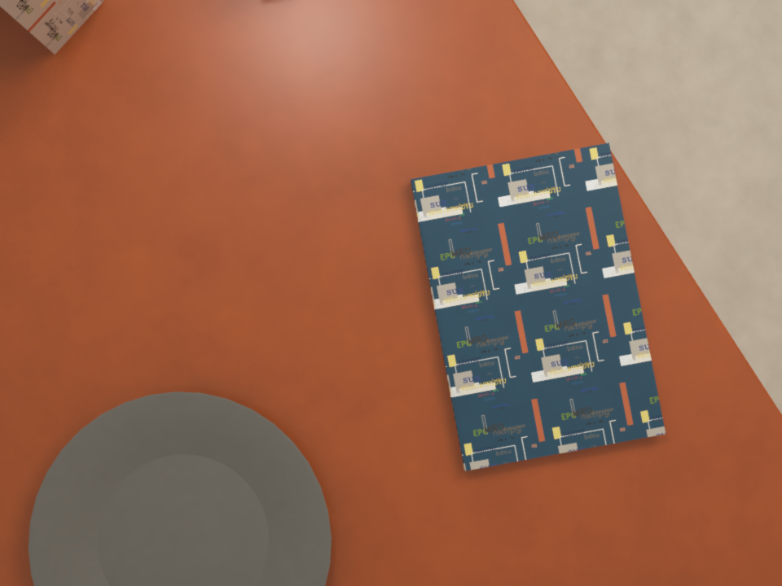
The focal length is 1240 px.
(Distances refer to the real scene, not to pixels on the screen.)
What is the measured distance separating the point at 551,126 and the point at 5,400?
49.9cm

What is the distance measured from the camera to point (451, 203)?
1.007 meters

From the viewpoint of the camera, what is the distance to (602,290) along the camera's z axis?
1003mm

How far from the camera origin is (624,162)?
177.7cm

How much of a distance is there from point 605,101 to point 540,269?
840mm

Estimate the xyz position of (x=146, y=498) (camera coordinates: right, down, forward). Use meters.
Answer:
(-0.198, 0.166, 1.002)

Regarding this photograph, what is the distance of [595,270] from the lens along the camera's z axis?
3.293 feet

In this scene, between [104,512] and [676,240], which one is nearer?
[104,512]

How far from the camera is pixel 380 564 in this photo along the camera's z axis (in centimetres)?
100.3

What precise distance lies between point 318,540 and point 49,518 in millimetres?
215

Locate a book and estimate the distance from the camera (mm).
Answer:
(537, 307), 1002 mm

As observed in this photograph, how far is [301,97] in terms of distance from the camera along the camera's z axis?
3.354ft

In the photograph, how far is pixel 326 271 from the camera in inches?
39.97

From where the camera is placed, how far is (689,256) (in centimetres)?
177.0

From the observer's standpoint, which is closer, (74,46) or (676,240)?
(74,46)

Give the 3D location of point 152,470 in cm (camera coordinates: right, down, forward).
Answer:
(-19.3, 14.4, 100.3)

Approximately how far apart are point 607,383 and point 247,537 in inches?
12.42
